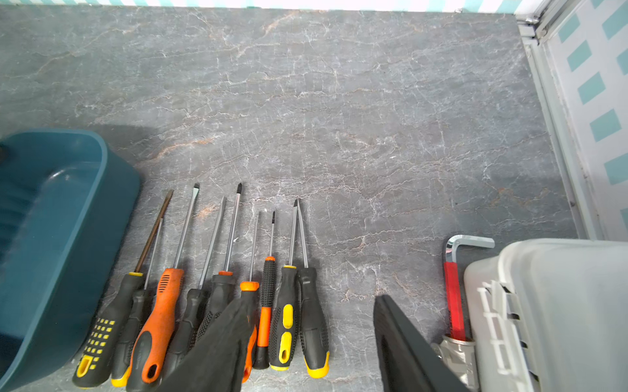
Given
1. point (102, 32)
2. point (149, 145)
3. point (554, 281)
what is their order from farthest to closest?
1. point (102, 32)
2. point (149, 145)
3. point (554, 281)

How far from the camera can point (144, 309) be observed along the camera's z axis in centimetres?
23.1

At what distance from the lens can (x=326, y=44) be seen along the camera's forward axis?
14.72 inches

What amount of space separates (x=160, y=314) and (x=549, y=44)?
0.679 metres

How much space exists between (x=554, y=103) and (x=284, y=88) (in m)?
0.388

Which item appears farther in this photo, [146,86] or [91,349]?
[146,86]

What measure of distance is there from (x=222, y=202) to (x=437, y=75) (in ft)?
1.164

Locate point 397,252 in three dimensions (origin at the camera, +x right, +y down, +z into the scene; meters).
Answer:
(0.099, 0.064, 0.245)

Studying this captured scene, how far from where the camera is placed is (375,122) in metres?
0.309

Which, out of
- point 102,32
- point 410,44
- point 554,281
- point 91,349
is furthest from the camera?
point 102,32

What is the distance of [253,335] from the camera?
8.39 inches

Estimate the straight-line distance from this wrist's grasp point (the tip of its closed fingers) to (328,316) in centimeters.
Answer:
15.3

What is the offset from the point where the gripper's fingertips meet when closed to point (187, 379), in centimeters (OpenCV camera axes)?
(-3.6, -0.6, -3.8)

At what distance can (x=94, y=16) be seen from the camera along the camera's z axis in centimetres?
44.9

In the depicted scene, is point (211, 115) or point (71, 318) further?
point (211, 115)

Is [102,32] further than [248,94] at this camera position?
Yes

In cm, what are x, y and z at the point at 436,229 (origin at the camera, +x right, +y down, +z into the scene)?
(14.4, 4.2, 25.0)

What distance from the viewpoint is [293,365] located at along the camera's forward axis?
21.7cm

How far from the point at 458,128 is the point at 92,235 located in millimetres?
449

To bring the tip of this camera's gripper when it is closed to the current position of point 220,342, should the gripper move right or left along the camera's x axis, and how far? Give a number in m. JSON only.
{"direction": "left", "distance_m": 0.032}

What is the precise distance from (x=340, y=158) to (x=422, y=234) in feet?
0.425

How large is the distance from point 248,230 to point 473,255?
0.831 ft

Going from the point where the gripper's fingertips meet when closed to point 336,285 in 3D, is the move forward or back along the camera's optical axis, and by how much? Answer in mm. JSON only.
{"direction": "forward", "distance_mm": 144}

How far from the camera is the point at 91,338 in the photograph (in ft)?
0.698

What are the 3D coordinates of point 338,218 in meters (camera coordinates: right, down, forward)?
(0.034, 0.032, 0.263)

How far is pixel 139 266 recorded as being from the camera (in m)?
0.251

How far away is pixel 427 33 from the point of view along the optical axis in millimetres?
368
